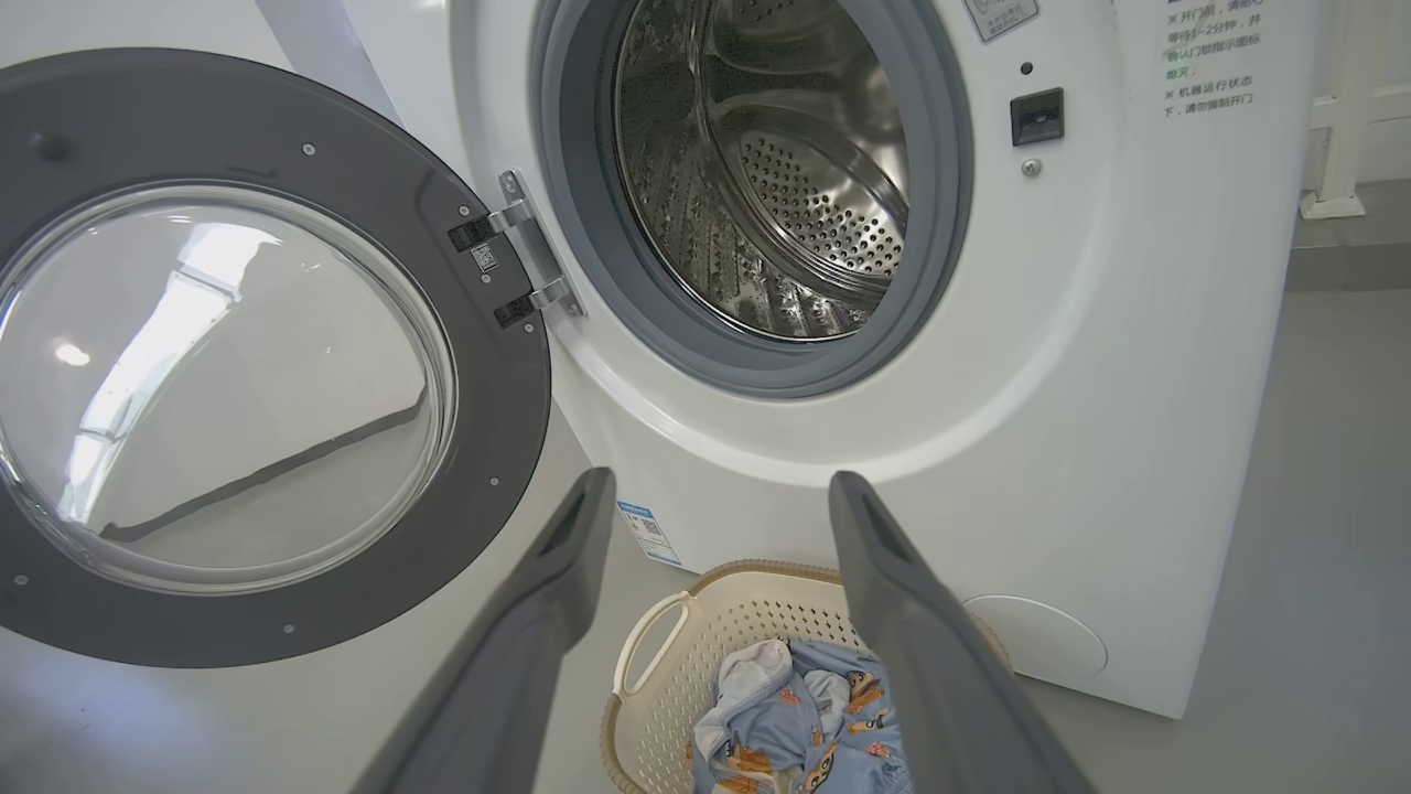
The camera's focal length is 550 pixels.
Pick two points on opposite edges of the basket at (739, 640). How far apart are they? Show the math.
Real size ≈ 22.9 cm
Endpoints: (602, 758), (824, 568)
Apparent size = sqrt((824 - 602)^2 + (758 - 568)^2) = 292 px
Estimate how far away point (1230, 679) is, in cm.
40.2
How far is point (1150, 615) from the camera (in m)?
0.337
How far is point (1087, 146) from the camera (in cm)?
23.1
